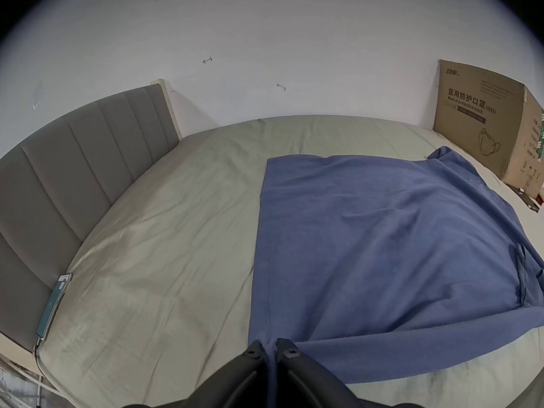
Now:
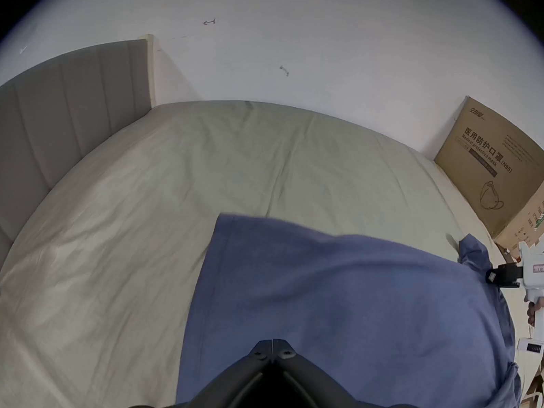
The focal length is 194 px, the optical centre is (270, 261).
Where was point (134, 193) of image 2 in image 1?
[196, 185]
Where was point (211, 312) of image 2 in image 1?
[269, 225]
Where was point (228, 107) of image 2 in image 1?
[245, 127]
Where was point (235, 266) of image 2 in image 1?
[280, 202]
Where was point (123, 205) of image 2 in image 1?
[190, 192]
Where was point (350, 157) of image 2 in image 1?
[350, 139]
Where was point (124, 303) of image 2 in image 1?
[205, 235]
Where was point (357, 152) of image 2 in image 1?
[356, 134]
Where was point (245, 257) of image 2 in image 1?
[286, 197]
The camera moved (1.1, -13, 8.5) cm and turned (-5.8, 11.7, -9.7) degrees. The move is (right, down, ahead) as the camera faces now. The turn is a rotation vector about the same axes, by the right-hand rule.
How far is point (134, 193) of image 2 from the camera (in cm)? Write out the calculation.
Match in image 1: (196, 185)
Lens distortion: too large to triangulate
Depth ≈ 25.1 cm
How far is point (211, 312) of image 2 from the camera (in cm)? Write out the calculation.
Match in image 1: (269, 225)
Lens distortion: small
Without the rotation = (269, 225) rotated by (5.8, -11.7, 9.7) degrees = (237, 200)
Shift in y = 200 - 312 = -112 px
Pixels from centre = 200 - 261 = -61 px
Depth = (focal length * move down - pixels from centre * move ahead) / shift = (194 * (-13) - (-61) * 8.5) / (-112) = (-2522 - (-518.5)) / (-112) = -2003.5 / (-112) = 17.9 cm
